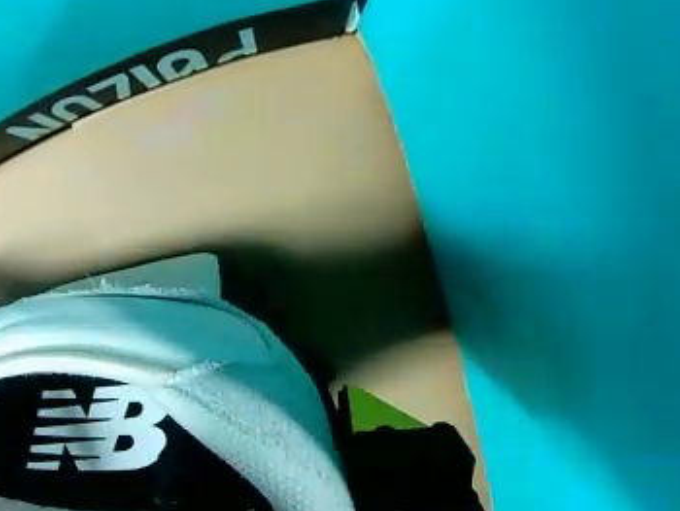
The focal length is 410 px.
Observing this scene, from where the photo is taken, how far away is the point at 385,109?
0.164 meters

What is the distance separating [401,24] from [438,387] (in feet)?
0.471

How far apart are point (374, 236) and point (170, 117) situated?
0.100 metres

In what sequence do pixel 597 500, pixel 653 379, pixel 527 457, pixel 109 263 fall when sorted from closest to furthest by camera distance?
pixel 653 379
pixel 597 500
pixel 527 457
pixel 109 263

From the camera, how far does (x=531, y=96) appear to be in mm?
71

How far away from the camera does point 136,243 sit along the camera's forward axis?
0.159 metres

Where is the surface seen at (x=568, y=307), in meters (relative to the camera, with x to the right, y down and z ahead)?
(0.051, 0.012, 0.082)

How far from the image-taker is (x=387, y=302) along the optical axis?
16.7 centimetres

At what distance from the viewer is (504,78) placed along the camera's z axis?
7.7 centimetres

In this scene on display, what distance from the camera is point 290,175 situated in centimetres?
16.2

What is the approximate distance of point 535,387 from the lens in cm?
10.7

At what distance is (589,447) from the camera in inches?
3.21

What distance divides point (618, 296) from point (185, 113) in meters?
0.165

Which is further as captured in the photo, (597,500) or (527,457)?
(527,457)

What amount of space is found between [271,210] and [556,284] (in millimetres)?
112

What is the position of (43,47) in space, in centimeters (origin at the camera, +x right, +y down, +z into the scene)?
(-9.2, -6.5, 9.2)

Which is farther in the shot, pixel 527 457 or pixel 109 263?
pixel 109 263
